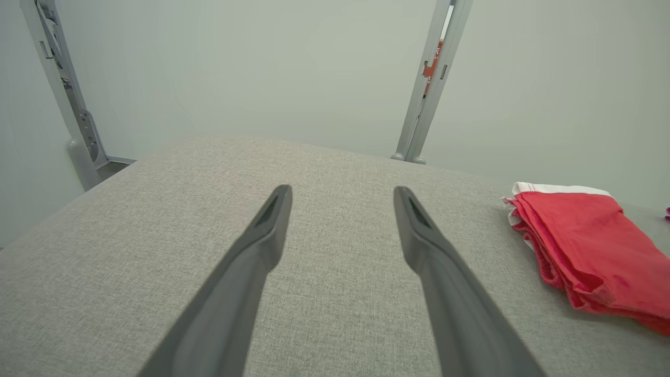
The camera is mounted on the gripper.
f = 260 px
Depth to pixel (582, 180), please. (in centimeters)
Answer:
75.0
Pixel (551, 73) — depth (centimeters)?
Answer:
61.5
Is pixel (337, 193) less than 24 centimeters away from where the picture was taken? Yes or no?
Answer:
No.
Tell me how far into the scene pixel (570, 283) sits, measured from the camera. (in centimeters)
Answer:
20.7
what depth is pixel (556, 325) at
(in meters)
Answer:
0.203
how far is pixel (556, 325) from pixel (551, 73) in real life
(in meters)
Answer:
0.666
